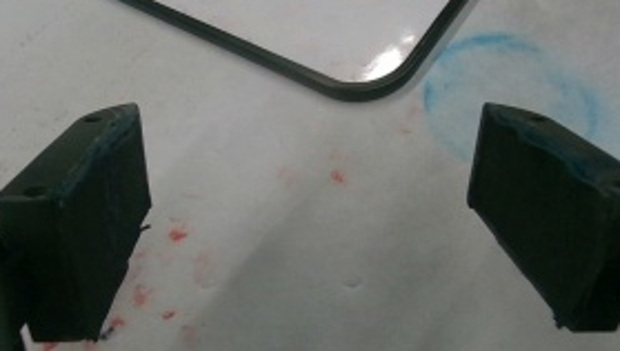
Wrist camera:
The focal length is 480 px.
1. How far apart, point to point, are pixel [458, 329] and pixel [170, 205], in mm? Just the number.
80
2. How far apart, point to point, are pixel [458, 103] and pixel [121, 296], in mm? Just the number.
105
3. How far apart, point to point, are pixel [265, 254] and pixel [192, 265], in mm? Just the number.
19
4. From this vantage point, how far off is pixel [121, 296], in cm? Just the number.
12.1
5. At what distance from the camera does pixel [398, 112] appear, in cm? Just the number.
13.9
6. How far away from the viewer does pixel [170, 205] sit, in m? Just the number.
0.132
